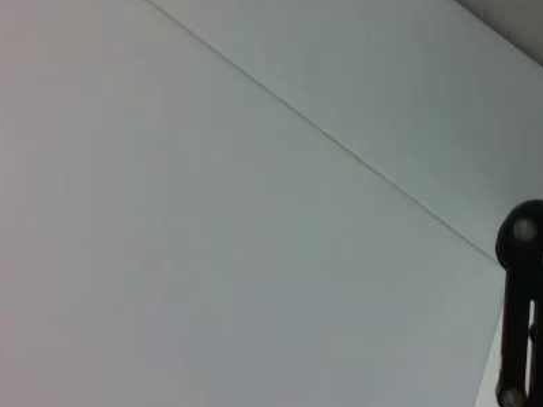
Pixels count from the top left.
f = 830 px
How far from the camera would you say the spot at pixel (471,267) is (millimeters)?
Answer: approx. 675 mm
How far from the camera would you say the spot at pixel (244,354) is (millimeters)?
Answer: approx. 526 mm
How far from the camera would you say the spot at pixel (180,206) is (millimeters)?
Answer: approx. 569 mm
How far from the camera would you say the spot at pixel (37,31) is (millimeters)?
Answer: approx. 601 mm
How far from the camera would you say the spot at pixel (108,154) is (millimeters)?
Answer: approx. 567 mm
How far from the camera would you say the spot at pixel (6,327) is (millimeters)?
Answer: approx. 467 mm
